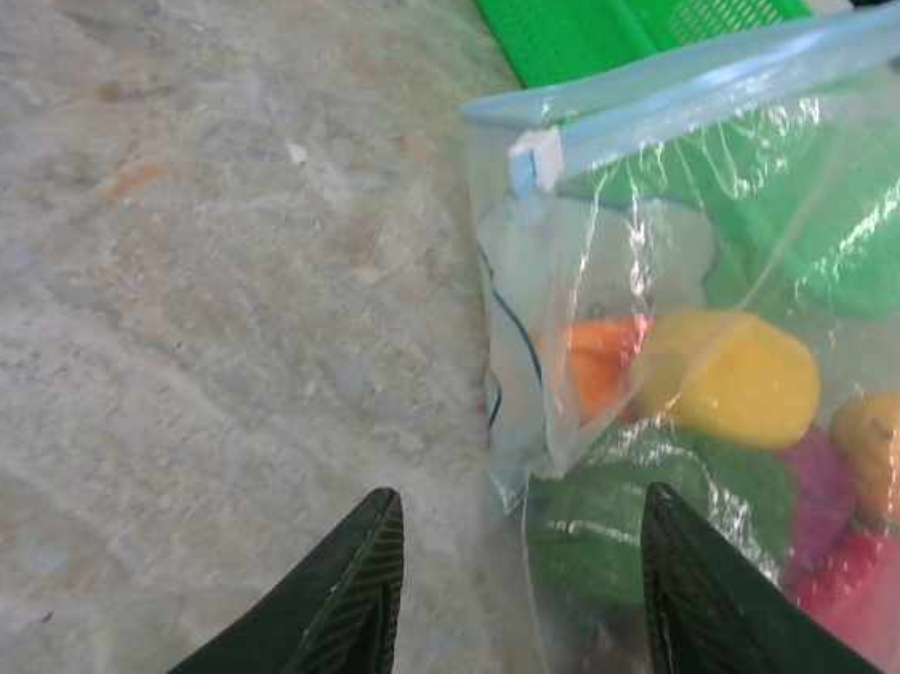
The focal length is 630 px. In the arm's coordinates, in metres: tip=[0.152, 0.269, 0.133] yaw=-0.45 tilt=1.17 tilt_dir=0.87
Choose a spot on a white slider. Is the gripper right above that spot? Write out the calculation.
White slider: at (535, 160)
Where the gripper would land: (308, 634)
Gap right in the image ≈ 0.001 m
Gap up in the image ≈ 0.075 m
Image right, in the arm's axes = (cos(yaw), sin(yaw)) = (cos(-0.45), sin(-0.45)) = (0.900, -0.435)
Image up, in the arm's axes = (-sin(yaw), cos(yaw)) = (0.435, 0.900)
Move = gap right × image right + gap up × image up = 0.001 × (0.900, -0.435) + 0.075 × (0.435, 0.900) = (0.034, 0.067) m
New position = tip + move = (0.152, 0.269) + (0.034, 0.067) = (0.186, 0.336) m
Length of the move = √(0.034² + 0.067²) = 0.075 m
Lined up (within 0.02 m)? 0.075 ≥ 0.02, so no
